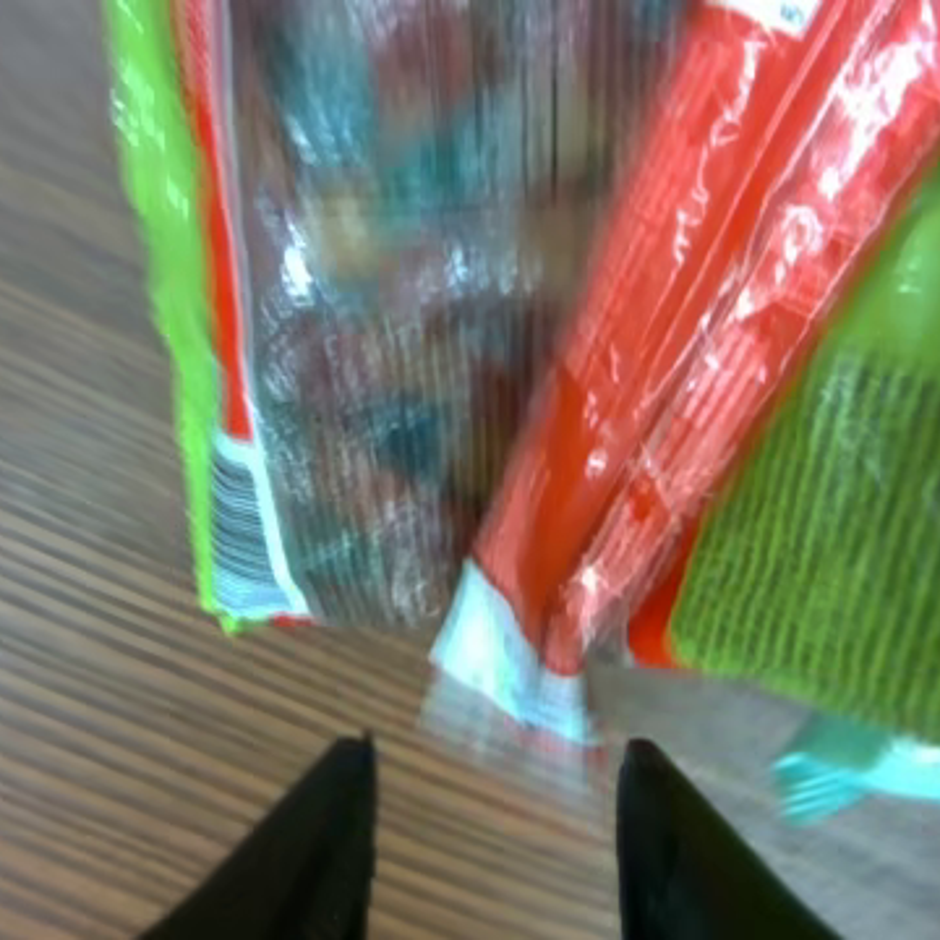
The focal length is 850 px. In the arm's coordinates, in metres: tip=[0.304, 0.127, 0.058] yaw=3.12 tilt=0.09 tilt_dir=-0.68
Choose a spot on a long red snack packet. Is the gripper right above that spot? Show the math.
Long red snack packet: at (821, 90)
Spot straight below the gripper: (508, 645)
Error right in the picture ~ 0.030 m
Error up in the picture ~ 0.072 m
Picture right, in the arm's axes = (cos(yaw), sin(yaw)) = (cos(3.12), sin(3.12)) = (-1.000, 0.022)
Picture up, in the arm's axes = (-sin(yaw), cos(yaw)) = (-0.022, -1.000)
Move = error right * picture right + error up * picture up = 0.030 * (-1.000, 0.022) + 0.072 * (-0.022, -1.000) = (-0.032, -0.071) m
Goal = tip + move = (0.304, 0.127) + (-0.032, -0.071) = (0.272, 0.056) m
Length of the move = sqrt((-0.032)**2 + (-0.071)**2) = 0.078 m
Lined up (within 0.02 m)? 0.078 >= 0.02, so no
